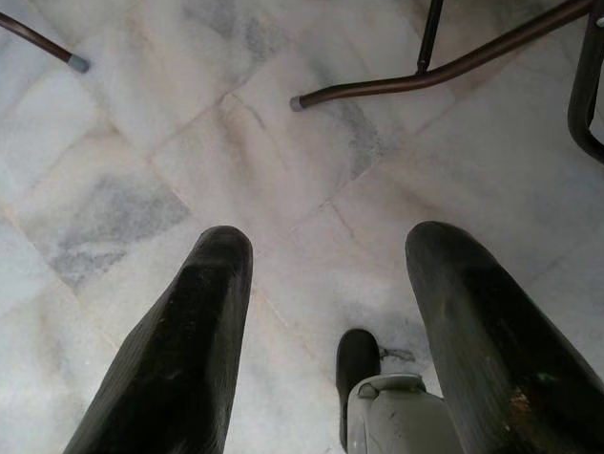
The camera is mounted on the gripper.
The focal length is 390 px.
The white marble floor seen at [236, 169] lies at roughly 27 inches from the camera.
The spot at [248, 180] lies at roughly 27 inches from the camera.
The spot at [241, 153] lies at roughly 27 inches from the camera.
The spot at [395, 222] lies at roughly 26 inches from the camera.
The spot at [387, 248] lies at roughly 26 inches from the camera.
The spot at [539, 32] lies at roughly 16 inches from the camera.
